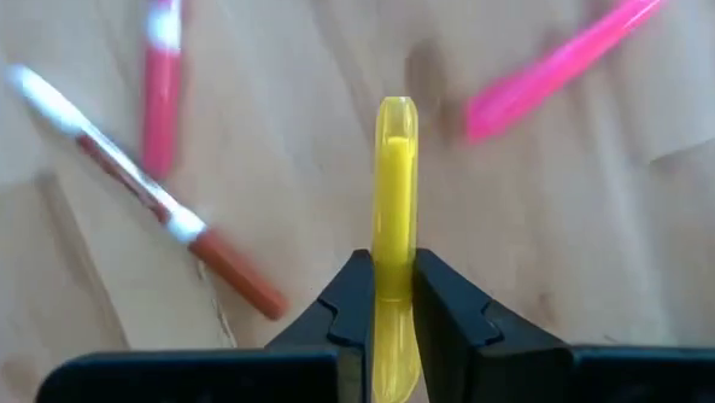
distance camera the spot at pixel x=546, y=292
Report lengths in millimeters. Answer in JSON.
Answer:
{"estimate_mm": 166}
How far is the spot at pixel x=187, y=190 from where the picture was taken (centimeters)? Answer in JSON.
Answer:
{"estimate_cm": 16.1}
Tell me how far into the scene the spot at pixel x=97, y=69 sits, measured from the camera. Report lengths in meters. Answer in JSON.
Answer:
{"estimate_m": 0.156}
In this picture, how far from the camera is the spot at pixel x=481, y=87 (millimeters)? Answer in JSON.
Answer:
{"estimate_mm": 157}
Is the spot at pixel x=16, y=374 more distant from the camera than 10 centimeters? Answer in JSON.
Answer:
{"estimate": true}
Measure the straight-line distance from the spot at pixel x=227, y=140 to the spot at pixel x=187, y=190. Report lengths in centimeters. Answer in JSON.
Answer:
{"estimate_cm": 2.6}
